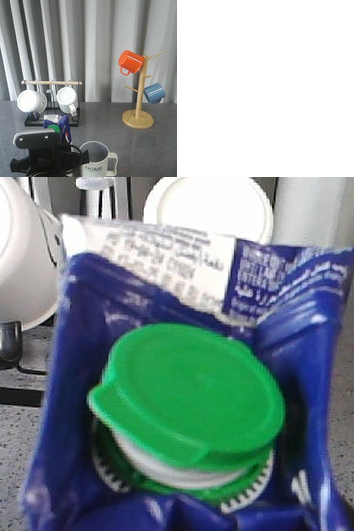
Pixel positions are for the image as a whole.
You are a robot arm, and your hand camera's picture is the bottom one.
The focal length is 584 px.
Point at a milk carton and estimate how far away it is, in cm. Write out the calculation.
Position in the image: (195, 499)
Edge pixels: (37, 445), (328, 453)
Size in the image = sqrt((328 - 37)^2 + (453 - 445)^2) = 291 px
Physical size ≈ 4.5 cm
Distance = focal length * physical size / size in the image = 584 * 4.5 / 291 = 9.0 cm
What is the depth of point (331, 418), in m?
0.438
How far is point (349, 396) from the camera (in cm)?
46.6
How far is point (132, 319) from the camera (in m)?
0.110
